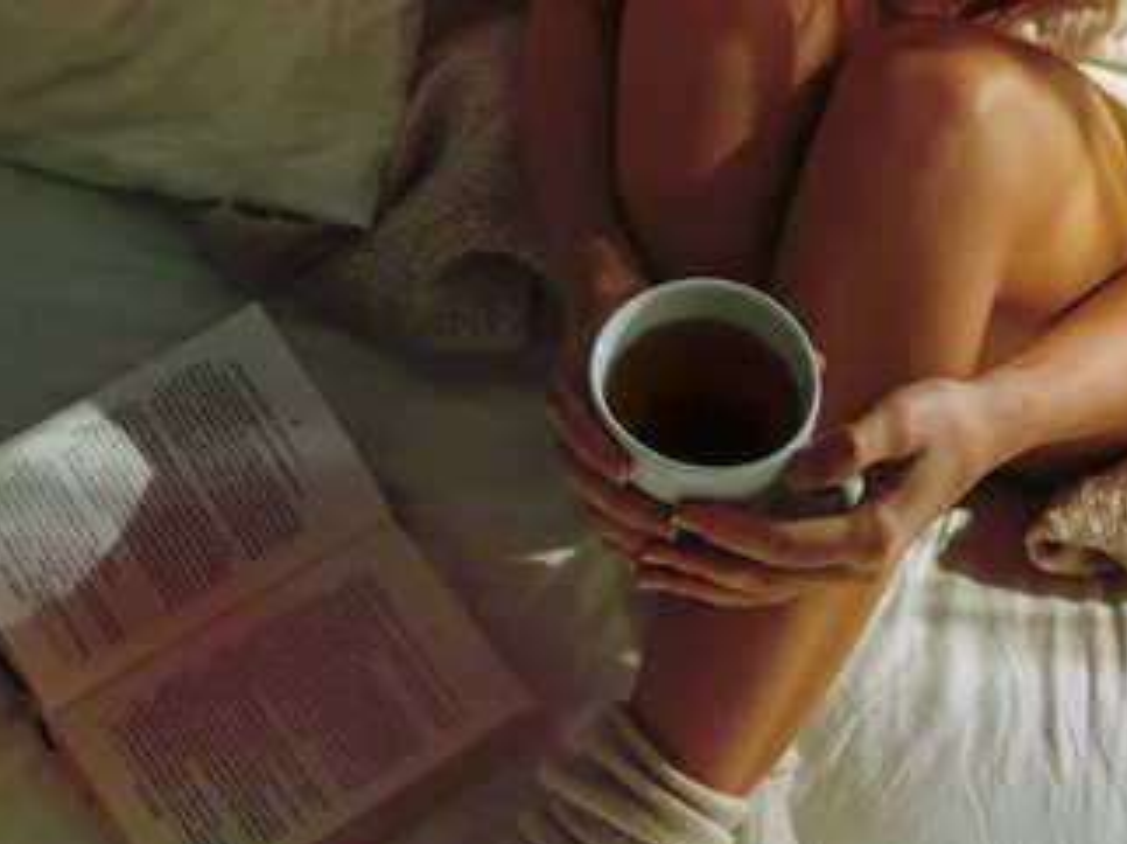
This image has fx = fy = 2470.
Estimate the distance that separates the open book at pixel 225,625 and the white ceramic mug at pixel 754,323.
About 15 inches, straight-line.

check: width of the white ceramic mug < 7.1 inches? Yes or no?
Yes.

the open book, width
Approximately 10 inches.

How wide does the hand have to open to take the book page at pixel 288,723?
About 4 inches, judging by the image.

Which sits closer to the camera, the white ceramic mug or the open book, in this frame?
It looks like the white ceramic mug is nearer.

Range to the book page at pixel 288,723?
About 44 inches from the camera.

